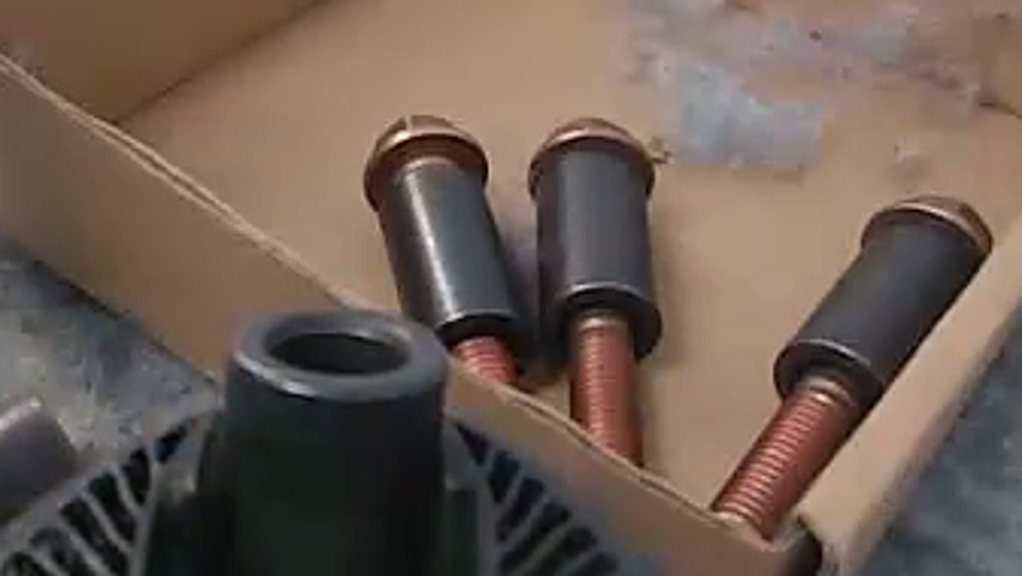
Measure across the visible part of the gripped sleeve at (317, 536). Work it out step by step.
Physical size: about 2.0 cm
Opposite edges: (196, 538), (444, 535)
Size in pixels = sqrt((444 - 196)^2 + (538 - 535)^2) = 248 px
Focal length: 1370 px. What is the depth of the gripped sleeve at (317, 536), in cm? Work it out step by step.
Depth = focal length * physical size / size in pixels = 1370 * 2.0 / 248 = 11.0 cm
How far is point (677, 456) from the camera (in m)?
0.201
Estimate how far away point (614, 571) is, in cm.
9.6
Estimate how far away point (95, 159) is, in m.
0.199
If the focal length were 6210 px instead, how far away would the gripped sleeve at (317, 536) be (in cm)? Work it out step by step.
Depth = focal length * physical size / size in pixels = 6210 * 2.0 / 248 = 50.1 cm
